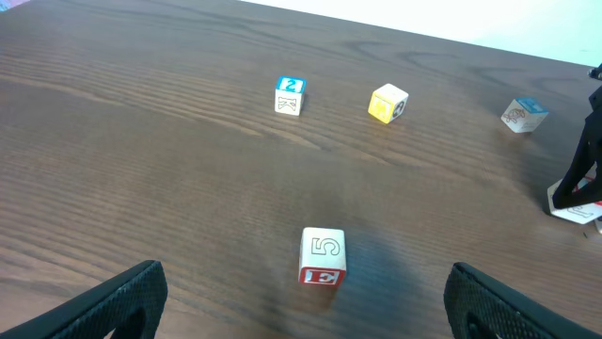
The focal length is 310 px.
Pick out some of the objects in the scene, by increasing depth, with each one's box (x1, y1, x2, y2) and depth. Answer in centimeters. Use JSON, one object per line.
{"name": "white and red block", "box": [298, 227, 347, 286], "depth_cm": 20.5}
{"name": "white and blue block", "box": [275, 75, 307, 116], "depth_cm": 32.8}
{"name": "yellow and white block", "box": [368, 84, 408, 123], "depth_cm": 33.9}
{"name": "white and blue block", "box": [501, 98, 548, 133], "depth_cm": 35.5}

